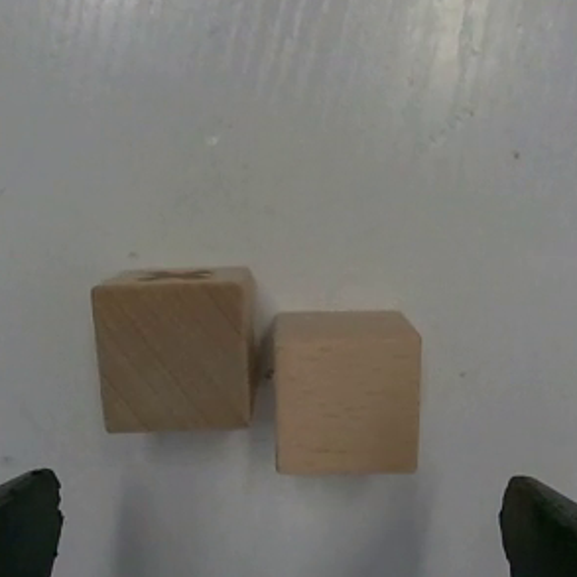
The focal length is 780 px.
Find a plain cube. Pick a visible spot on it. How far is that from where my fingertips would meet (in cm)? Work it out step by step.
Where the fingertips would meet: at (277, 491), depth ≈ 14.9 cm
Plain cube: at (349, 365), depth ≈ 15.5 cm
Ahead = object depth − fingertip depth = 15.5 − 14.9 = 0.6 cm
Right of the fingertips ≈ 1.4 cm
Down from the fingertips ≈ -2.4 cm
Distance = √(ahead² + right² + down²) = √(0.6² + 1.4² + (-2.4)²) = 2.8 cm
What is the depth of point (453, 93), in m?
0.17
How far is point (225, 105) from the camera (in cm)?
16.9
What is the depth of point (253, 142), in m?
0.17
